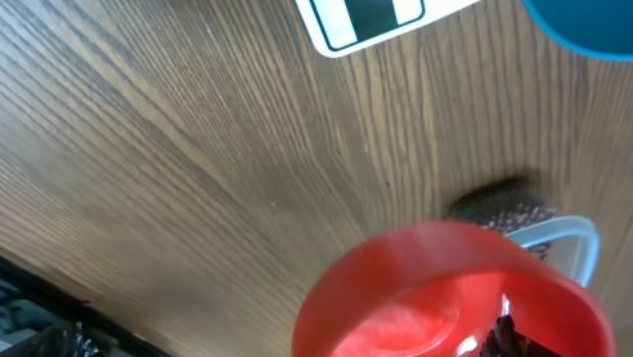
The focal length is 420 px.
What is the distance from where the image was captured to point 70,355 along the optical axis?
0.085m

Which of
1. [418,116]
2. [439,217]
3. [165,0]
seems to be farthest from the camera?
[439,217]

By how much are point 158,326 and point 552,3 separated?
1.519ft

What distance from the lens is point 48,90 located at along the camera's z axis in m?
0.243

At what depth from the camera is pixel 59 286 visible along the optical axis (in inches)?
14.78

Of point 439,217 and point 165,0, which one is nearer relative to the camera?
point 165,0

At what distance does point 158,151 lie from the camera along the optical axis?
0.955 ft

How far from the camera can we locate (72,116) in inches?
10.18

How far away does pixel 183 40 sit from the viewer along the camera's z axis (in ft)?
0.790

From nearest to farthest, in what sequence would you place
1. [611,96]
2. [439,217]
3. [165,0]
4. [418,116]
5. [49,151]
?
[165,0], [49,151], [418,116], [611,96], [439,217]

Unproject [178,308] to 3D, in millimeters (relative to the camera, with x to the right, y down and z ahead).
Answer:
(-152, 142, 442)

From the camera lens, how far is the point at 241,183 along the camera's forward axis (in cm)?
32.9

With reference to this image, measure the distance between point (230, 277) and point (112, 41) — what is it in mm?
260

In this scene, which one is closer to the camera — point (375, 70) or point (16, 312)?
point (375, 70)

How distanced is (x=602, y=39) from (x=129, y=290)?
413 mm

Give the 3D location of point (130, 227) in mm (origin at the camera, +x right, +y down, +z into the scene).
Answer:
(-156, 41, 339)

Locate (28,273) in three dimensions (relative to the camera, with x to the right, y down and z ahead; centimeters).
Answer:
(-25.9, 8.6, 35.4)

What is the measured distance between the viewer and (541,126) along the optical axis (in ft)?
1.153

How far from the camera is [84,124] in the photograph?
0.264 metres

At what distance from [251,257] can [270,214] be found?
0.207 ft

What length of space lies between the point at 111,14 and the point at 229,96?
8.1 cm

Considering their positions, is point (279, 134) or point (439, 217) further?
point (439, 217)

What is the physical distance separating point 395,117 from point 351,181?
0.066 m
